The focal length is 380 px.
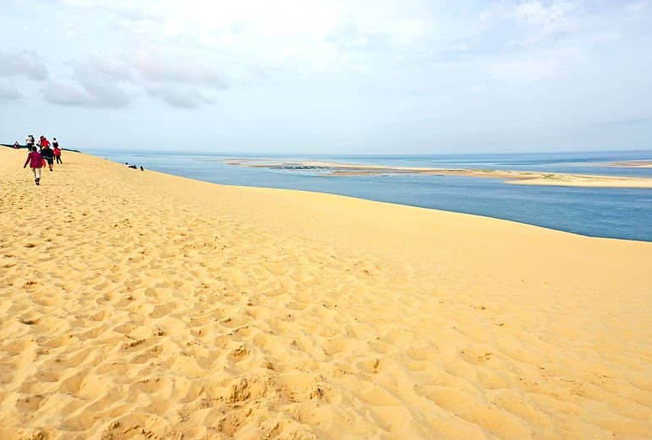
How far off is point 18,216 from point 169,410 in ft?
27.2

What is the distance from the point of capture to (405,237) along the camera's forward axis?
12.5m

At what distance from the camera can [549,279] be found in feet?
26.5

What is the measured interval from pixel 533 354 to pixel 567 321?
1.70m

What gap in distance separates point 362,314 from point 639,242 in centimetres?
1426

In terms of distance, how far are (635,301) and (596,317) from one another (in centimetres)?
204

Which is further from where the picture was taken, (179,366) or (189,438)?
(179,366)

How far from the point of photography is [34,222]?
8.03m

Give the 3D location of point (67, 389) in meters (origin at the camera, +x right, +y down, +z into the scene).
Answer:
(-1.98, 1.30, 2.87)

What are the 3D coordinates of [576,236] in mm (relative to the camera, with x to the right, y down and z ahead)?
(9985, 674, 15019)

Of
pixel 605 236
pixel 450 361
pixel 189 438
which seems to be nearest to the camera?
pixel 189 438

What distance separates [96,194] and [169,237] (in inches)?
271

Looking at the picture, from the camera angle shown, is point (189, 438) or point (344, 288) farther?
point (344, 288)

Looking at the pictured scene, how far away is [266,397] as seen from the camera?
9.70 feet

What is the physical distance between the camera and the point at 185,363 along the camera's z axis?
3.34 m

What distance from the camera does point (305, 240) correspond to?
9.62 m

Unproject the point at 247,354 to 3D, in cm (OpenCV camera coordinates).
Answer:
(-75, 129, 360)

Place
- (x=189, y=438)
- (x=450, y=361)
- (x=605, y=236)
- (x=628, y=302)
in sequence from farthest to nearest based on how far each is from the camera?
(x=605, y=236)
(x=628, y=302)
(x=450, y=361)
(x=189, y=438)

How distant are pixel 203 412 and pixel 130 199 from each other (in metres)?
11.3

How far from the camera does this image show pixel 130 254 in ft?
21.0

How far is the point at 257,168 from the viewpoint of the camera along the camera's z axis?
2813 inches

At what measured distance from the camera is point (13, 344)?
3.39 m
